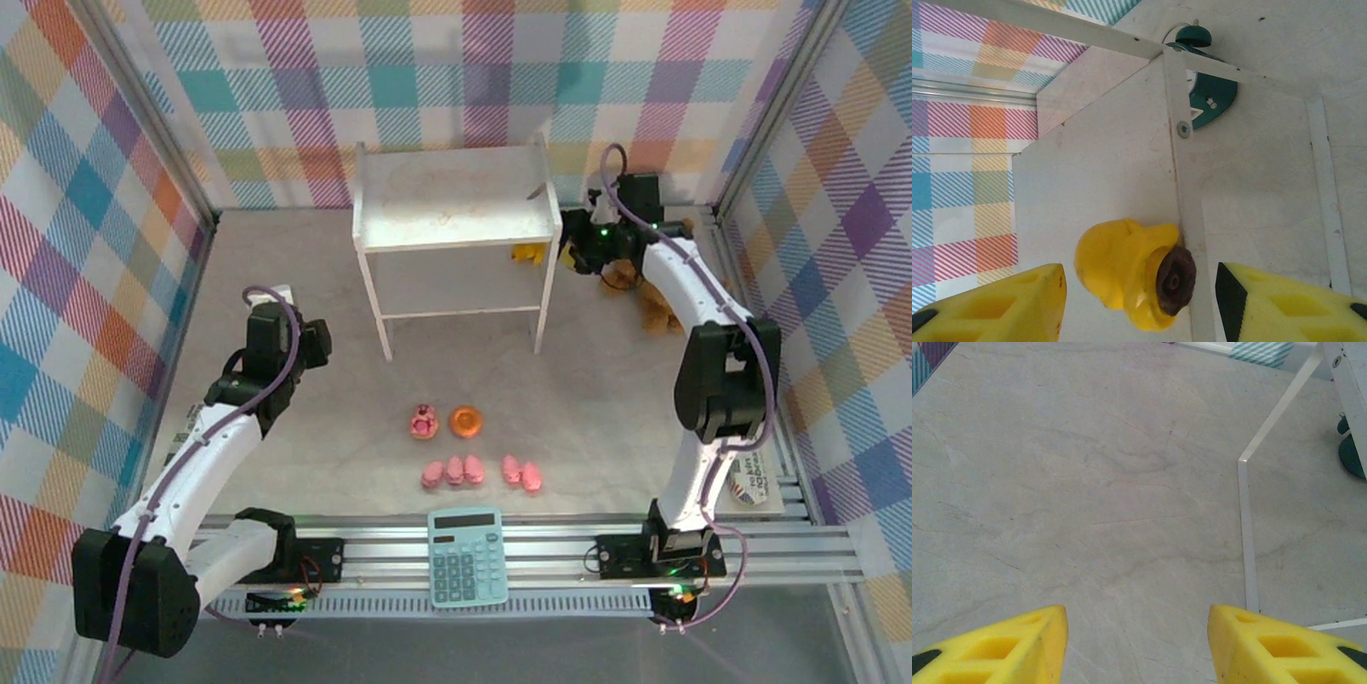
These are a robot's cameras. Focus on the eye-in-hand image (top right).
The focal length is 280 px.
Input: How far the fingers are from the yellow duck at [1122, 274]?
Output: I'd put it at 0.7 in.
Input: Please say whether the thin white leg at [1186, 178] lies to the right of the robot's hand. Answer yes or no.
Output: Yes.
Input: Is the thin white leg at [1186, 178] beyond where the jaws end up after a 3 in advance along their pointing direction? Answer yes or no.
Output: No.
